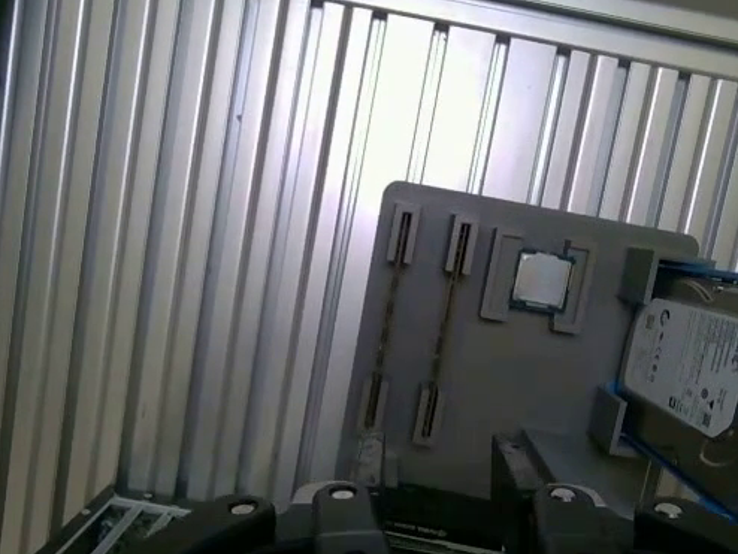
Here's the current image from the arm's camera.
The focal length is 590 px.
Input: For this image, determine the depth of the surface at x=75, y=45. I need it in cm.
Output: 37.5 centimetres
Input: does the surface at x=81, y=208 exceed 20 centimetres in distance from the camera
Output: Yes
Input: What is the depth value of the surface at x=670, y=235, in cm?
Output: 36.9 centimetres
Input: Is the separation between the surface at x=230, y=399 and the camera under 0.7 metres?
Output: Yes
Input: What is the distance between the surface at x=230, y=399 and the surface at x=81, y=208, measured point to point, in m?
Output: 0.155 metres
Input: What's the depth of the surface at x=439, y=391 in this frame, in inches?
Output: 14.3 inches
